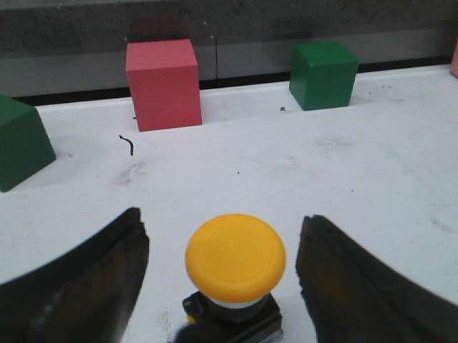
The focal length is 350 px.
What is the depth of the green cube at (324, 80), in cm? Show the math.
True size ≈ 6.6 cm
Opposite edges: (324, 42), (324, 108)
Size in pixels = 108 - 42 = 66 px
Depth = focal length * true size / size in pixels = 350 * 6.6 / 66 = 35.0 cm
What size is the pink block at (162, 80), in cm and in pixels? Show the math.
True size ≈ 8.3 cm
Opposite edges: (158, 40), (168, 128)
Size in pixels = sqrt((168 - 158)^2 + (128 - 40)^2) = 89 px
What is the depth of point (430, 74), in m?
0.408
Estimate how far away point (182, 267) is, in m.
0.212
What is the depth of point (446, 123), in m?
0.334
